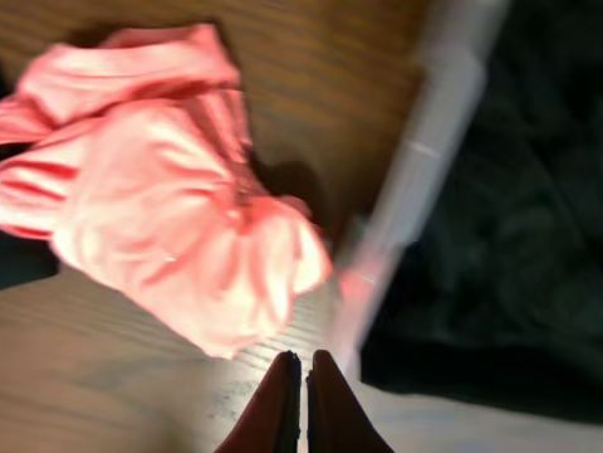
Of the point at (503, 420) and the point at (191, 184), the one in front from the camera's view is the point at (191, 184).
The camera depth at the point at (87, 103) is 23 centimetres.
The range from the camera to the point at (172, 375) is 31 centimetres.
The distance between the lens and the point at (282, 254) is 24 centimetres.
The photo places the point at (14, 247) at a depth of 24 centimetres.
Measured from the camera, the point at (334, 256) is 29 centimetres away.
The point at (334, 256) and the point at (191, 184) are 11 centimetres apart.
